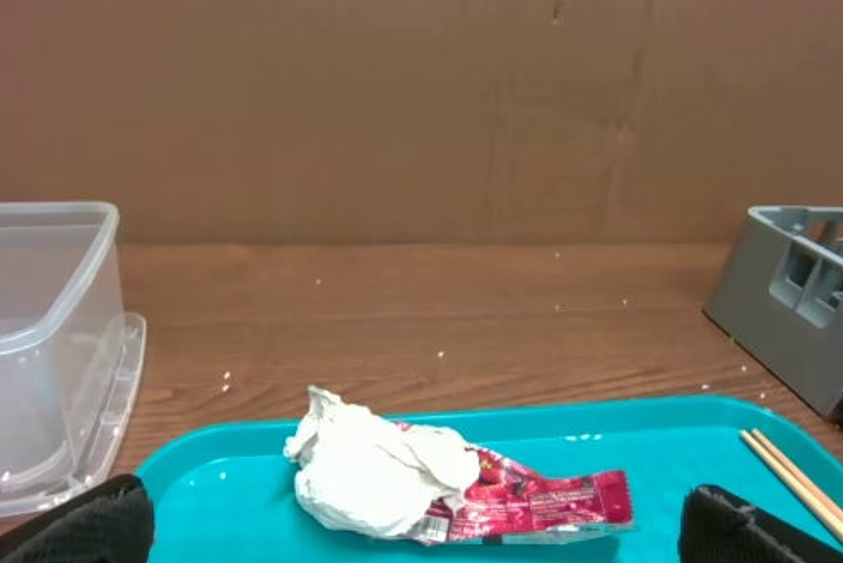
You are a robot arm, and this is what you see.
whats the distance to the grey dish rack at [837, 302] from the gripper fingers
Say it as you would aloud.
Four hundred forty-three millimetres
